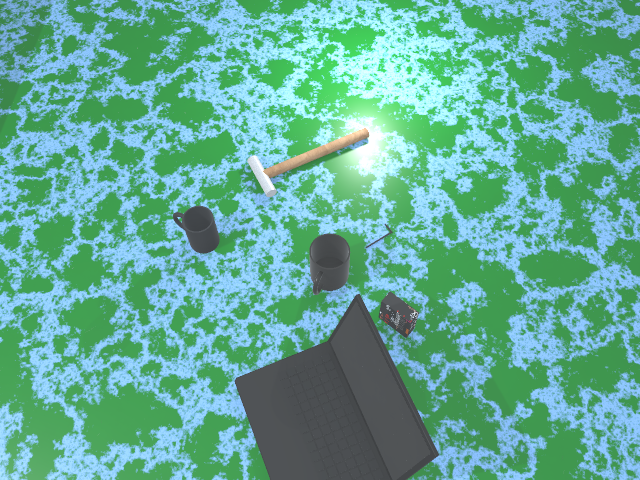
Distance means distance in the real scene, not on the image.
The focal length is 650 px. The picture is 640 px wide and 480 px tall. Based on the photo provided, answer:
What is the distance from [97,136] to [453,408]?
106.4cm

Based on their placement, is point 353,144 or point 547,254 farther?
point 353,144

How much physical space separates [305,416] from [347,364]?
12.9cm

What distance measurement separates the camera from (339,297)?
1.402m

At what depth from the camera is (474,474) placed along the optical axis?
48.16 inches

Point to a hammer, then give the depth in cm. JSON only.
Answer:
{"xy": [300, 160], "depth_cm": 155.1}

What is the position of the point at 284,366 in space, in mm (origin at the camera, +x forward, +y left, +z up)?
(1316, 72, -256)

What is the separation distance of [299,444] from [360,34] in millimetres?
1109

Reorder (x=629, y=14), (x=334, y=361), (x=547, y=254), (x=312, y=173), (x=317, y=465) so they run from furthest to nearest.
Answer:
(x=629, y=14), (x=312, y=173), (x=547, y=254), (x=334, y=361), (x=317, y=465)

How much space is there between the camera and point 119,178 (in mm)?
1558

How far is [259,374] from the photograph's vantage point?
4.292ft

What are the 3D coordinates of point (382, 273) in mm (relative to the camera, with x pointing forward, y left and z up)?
(1429, -137, -74)

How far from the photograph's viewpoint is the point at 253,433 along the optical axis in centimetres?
125.3

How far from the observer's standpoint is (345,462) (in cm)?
122.4

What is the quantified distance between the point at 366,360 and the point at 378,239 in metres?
0.348

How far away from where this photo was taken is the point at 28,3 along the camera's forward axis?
1854 mm

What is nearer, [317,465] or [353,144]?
[317,465]

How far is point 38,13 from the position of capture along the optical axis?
183.4cm
